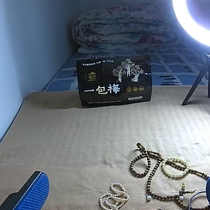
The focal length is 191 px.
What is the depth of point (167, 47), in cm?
124.4
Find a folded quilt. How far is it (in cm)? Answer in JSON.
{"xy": [125, 27], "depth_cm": 115.7}
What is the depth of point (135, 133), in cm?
50.5
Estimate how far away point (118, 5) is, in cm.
112.0
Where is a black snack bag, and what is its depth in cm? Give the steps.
Position in the image: (114, 81)
Edges: (77, 84), (152, 78)
Size in pixels = sqrt((152 - 77)^2 + (84 - 78)^2) = 75 px
Real size: about 24.0 cm
Depth = focal length * real size / size in pixels = 191 * 24.0 / 75 = 61.1 cm
